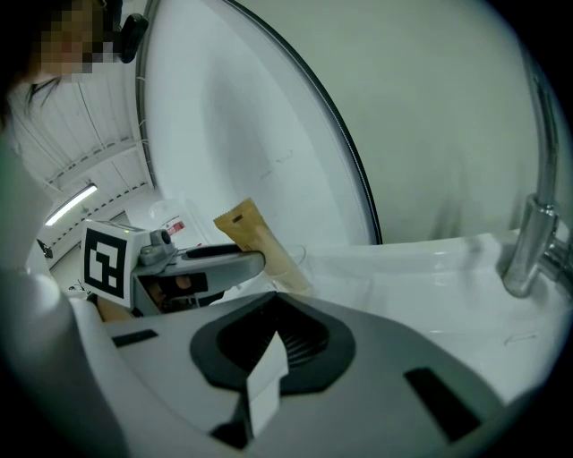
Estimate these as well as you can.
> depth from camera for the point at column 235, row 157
It's roughly 0.310 metres from the lens.
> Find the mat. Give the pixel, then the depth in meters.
The camera can't see the mat from here.
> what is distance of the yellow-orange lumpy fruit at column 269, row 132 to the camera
I don't see the yellow-orange lumpy fruit anywhere in the frame.
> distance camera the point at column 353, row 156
Its depth is about 0.278 metres.
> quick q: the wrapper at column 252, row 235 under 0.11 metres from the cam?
No.
